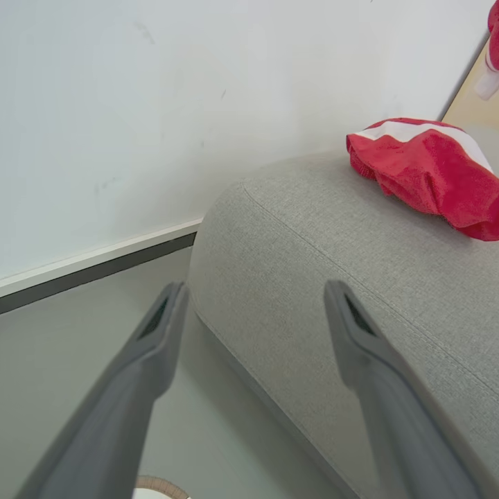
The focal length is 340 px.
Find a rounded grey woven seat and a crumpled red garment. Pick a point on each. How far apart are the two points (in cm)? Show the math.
Rounded grey woven seat: pixel (428, 332), depth: about 32.6 cm
Crumpled red garment: pixel (436, 179), depth: about 37.3 cm
Difference in the image plane: about 16.3 cm
Depth difference = 37.3 - 32.6 = 4.7 cm
Straight-line distance = sqrt(difference in the image plane^2 + depth difference^2) = sqrt(16.3^2 + 4.7^2) = 17.0 cm
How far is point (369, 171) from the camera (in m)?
0.45
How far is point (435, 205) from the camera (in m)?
0.39
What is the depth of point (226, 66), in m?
0.59
